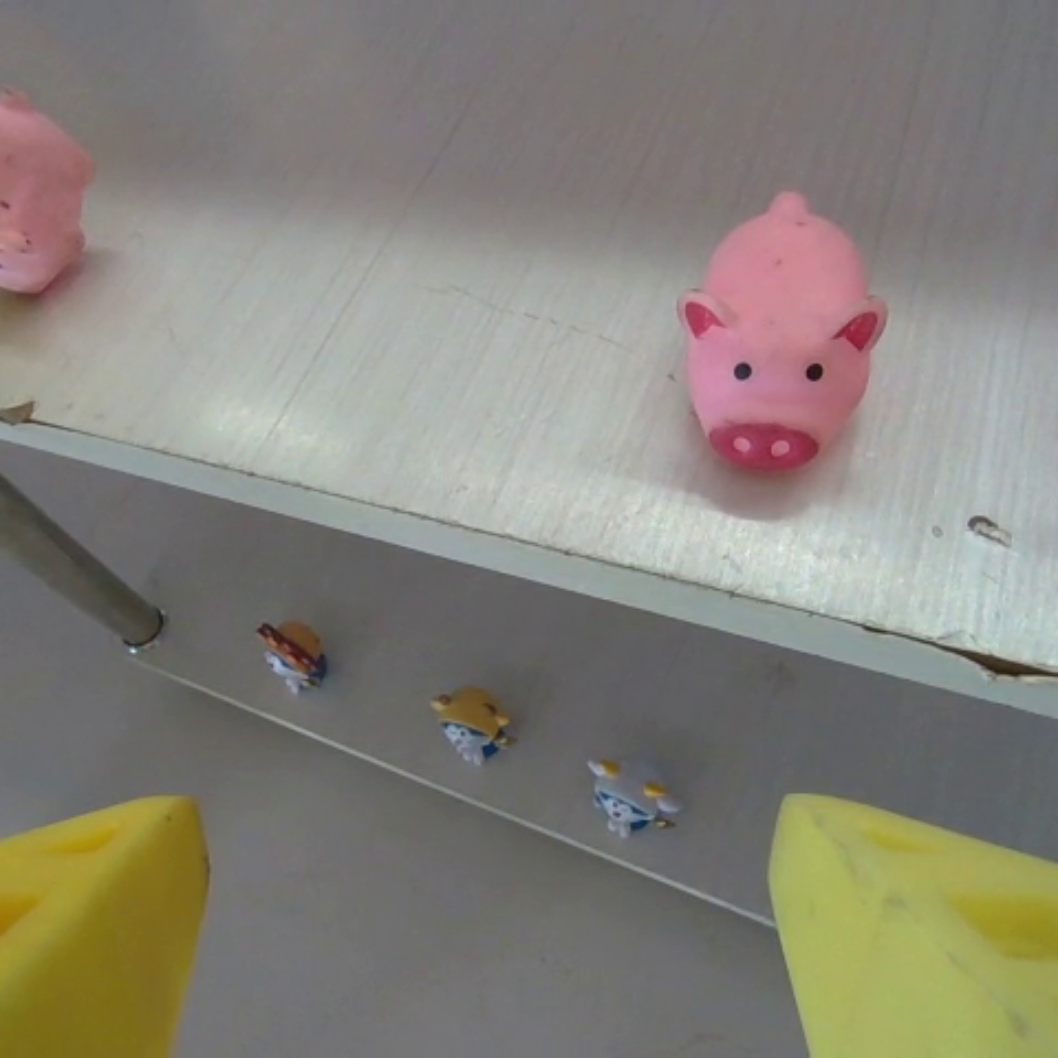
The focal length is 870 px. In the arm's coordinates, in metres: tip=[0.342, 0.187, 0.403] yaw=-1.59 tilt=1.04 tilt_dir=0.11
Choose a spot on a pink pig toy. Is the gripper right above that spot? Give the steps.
Pink pig toy: at (785, 320)
Where the gripper would land: (648, 1021)
Gap right in the picture ≈ 0.046 m
Gap up in the picture ≈ 0.082 m
Picture right, in the arm's axes = (cos(yaw), sin(yaw)) = (cos(-1.59), sin(-1.59)) = (-0.019, -1.000)
Picture up, in the arm's axes = (-sin(yaw), cos(yaw)) = (1.000, -0.019)
Move = gap right × picture right + gap up × picture up = 0.046 × (-0.019, -1.000) + 0.082 × (1.000, -0.019) = (0.081, -0.048) m
Goal = tip + move = (0.342, 0.187) + (0.081, -0.048) = (0.423, 0.139) m
Length of the move = √(0.081² + (-0.048)²) = 0.094 m
Lined up (within 0.02 m)? 0.094 ≥ 0.02, so no
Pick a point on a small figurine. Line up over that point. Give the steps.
Small figurine: at (629, 792)
Where the gripper would land: (648, 1021)
Gap right in the picture ≈ 0.004 m
Gap up in the picture ≈ 0.081 m
Picture right, in the arm's axes = (cos(yaw), sin(yaw)) = (cos(-1.59), sin(-1.59)) = (-0.019, -1.000)
Picture up, in the arm's axes = (-sin(yaw), cos(yaw)) = (1.000, -0.019)
Move = gap right × picture right + gap up × picture up = 0.004 × (-0.019, -1.000) + 0.081 × (1.000, -0.019) = (0.081, -0.006) m
Goal = tip + move = (0.342, 0.187) + (0.081, -0.006) = (0.423, 0.181) m
Length of the move = √(0.081² + (-0.006)²) = 0.081 m
Lined up before moving (within 0.02 m)? 0.081 ≥ 0.02, so no
